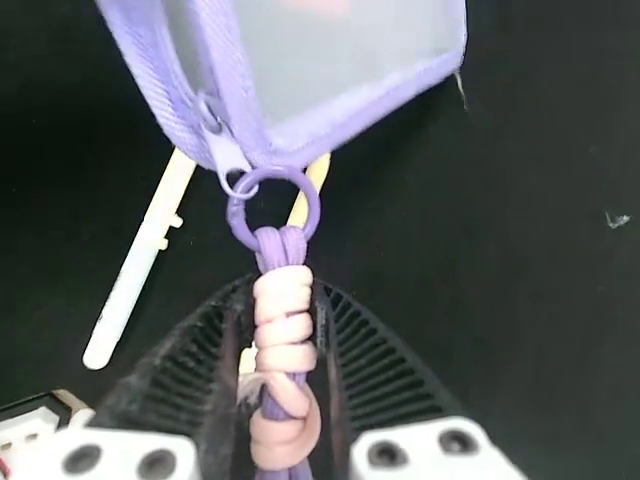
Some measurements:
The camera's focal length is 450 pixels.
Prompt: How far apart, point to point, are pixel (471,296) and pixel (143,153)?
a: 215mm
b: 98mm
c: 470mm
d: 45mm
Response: a

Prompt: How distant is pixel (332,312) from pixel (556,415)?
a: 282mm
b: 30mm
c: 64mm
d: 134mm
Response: a

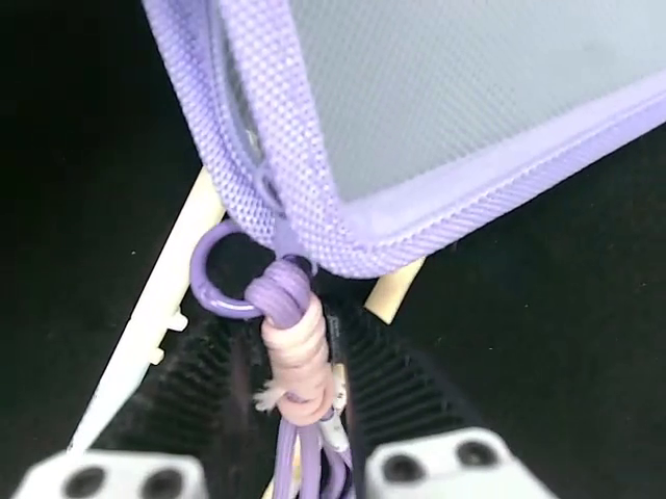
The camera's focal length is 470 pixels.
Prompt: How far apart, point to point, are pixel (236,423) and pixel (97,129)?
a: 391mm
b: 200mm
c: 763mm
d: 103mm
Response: d

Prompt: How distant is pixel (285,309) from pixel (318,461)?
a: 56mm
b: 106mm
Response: a

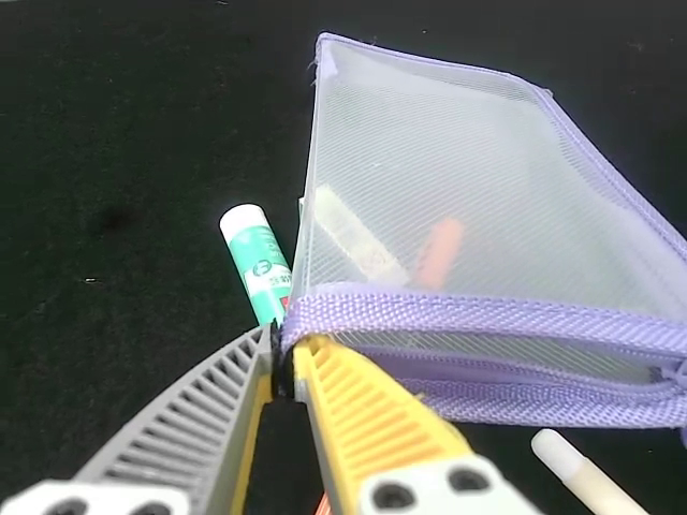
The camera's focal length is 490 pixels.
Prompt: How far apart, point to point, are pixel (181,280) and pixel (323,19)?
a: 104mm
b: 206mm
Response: b

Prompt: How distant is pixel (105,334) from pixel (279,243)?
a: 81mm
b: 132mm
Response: a

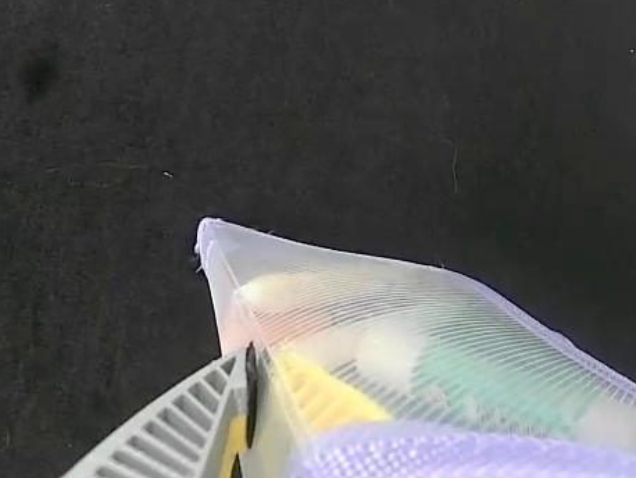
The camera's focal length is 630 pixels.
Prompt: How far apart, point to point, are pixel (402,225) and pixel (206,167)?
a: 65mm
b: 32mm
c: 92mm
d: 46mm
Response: c

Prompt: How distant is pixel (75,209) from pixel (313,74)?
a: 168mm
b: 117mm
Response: b

